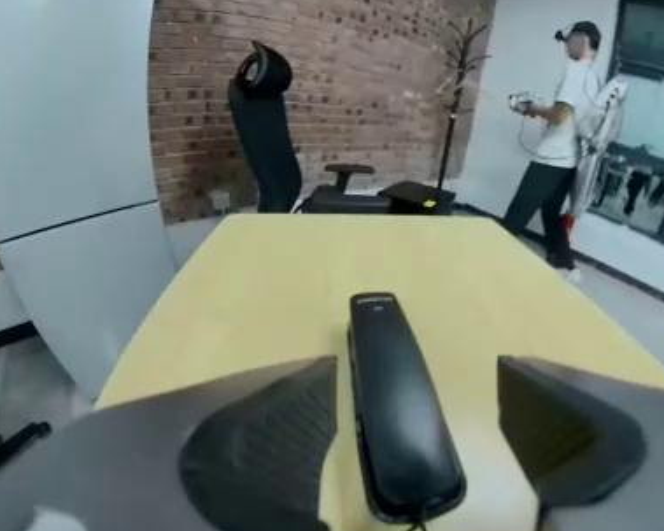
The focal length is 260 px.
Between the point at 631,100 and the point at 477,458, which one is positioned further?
the point at 631,100

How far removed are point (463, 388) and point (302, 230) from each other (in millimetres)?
385

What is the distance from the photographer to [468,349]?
244 mm

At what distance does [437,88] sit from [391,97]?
525 mm

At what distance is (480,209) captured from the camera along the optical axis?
2.476 metres

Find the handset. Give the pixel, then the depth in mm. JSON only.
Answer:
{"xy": [398, 398], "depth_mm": 152}

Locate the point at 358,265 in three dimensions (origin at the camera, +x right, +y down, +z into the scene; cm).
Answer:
(3.8, 0.0, 39.5)

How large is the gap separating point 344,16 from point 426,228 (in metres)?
1.481

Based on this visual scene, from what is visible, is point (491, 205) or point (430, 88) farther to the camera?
point (491, 205)

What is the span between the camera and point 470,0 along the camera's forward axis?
136.8 centimetres

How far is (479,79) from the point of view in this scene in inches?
76.35

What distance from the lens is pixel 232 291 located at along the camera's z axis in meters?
0.345

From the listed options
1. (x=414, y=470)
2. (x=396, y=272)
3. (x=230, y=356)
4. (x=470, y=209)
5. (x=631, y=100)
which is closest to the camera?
(x=414, y=470)

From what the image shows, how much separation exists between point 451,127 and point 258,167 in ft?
5.646

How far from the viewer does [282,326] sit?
0.956 ft

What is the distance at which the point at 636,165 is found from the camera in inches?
44.47

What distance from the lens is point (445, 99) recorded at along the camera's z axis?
1.847m

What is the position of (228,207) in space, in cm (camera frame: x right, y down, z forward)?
(-56.4, -29.7, 144.0)
